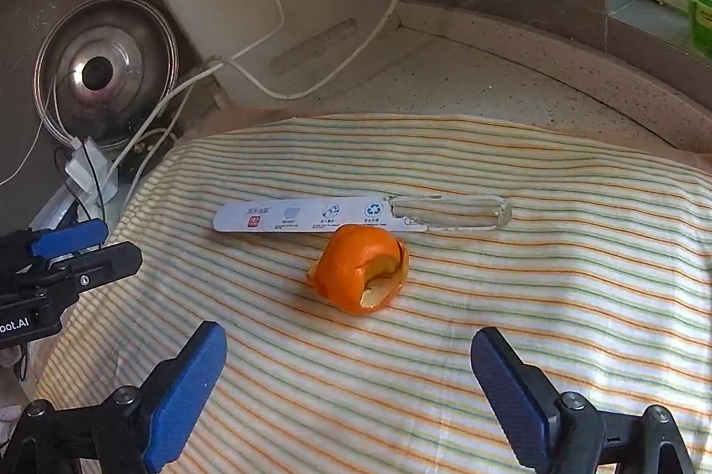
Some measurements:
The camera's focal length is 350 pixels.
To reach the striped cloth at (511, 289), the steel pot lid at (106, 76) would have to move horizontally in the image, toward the right.
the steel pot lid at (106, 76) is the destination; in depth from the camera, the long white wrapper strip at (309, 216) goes farther
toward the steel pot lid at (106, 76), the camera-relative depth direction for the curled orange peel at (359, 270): farther
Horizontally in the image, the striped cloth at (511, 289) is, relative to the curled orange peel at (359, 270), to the right.
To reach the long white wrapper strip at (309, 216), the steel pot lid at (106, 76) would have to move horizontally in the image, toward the right.
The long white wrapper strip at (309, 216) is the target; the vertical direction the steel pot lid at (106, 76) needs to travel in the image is down.
